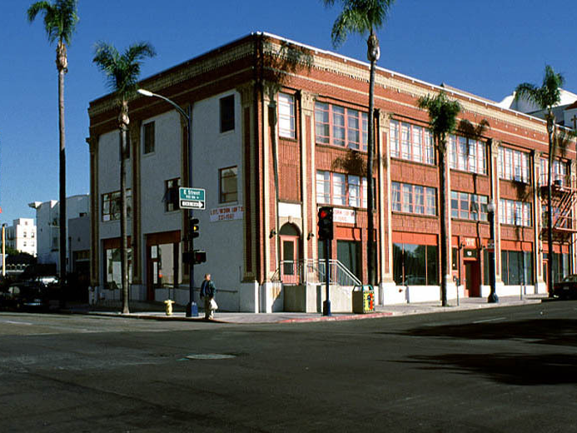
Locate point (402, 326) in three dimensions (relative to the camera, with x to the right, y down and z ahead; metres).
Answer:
(3.56, 3.44, 21.45)

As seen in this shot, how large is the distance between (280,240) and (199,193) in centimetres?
510

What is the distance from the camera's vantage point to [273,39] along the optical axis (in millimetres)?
31558

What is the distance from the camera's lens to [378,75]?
1440 inches

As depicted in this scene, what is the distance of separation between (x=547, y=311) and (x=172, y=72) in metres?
21.5

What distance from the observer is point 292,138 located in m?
32.3

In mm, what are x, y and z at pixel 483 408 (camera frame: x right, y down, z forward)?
(2245, 2212, 7900)

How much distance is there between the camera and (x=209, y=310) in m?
26.6

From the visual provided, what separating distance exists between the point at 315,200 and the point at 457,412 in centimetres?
2566

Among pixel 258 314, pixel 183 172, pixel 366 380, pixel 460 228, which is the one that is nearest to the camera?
pixel 366 380

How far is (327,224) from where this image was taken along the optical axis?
26955 mm

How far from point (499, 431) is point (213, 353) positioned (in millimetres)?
7772

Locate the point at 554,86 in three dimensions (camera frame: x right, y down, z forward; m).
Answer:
(16.65, -8.14, 42.73)

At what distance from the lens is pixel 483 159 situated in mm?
44327

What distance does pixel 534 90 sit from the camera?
43.4 meters

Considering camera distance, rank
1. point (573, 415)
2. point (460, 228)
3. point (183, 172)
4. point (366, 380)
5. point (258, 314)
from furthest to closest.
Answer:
point (460, 228) > point (183, 172) > point (258, 314) > point (366, 380) > point (573, 415)

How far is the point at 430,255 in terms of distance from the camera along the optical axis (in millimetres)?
39746

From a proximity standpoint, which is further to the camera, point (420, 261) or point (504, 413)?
point (420, 261)

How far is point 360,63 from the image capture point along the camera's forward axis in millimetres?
35761

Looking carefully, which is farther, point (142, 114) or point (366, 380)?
point (142, 114)

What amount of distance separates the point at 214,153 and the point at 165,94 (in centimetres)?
543

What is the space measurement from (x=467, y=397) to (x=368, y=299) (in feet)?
67.4

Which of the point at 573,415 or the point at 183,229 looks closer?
the point at 573,415
